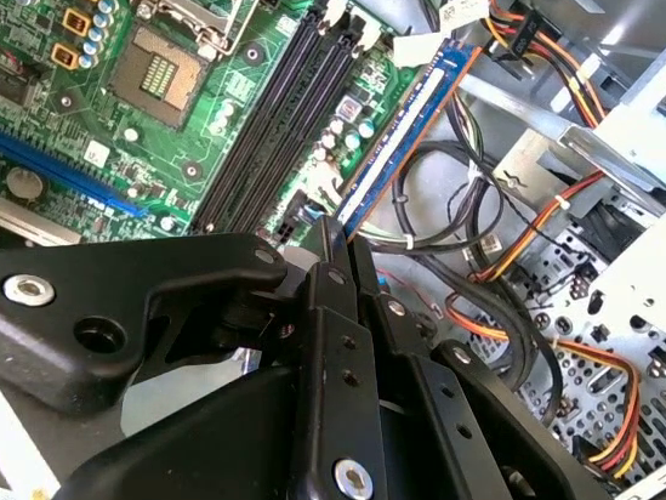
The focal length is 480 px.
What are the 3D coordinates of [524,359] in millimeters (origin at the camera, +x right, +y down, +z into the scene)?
(94, 54, 237)

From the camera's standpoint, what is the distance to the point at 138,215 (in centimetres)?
29.0

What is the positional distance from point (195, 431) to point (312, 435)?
0.64 inches

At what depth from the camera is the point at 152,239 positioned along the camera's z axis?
9.3cm

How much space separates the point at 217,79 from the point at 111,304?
212 millimetres

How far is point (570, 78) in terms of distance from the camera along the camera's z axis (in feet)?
0.866

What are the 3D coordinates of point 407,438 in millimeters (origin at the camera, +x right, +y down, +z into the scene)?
(13, 33, 84)

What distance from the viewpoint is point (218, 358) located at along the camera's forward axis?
105 millimetres

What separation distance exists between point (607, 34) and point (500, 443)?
8.28 inches

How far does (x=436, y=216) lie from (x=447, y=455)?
0.249m

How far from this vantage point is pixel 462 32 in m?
0.245

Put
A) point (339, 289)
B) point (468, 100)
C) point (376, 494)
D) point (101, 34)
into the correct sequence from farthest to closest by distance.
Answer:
point (468, 100), point (101, 34), point (339, 289), point (376, 494)

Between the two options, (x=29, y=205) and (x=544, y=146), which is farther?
(x=29, y=205)

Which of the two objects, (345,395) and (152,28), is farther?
(152,28)

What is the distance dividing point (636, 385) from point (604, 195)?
0.355 ft

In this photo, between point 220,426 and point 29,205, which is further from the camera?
point 29,205

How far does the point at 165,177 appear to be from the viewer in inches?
11.06

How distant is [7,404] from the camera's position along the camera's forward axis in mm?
61

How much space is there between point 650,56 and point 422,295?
7.30 inches

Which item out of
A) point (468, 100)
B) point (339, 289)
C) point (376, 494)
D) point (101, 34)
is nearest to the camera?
point (376, 494)

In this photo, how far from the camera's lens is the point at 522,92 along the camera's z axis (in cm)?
27.6

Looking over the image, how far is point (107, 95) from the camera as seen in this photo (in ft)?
0.845

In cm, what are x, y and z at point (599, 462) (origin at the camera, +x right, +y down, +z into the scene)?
(11.8, 9.5, 21.2)
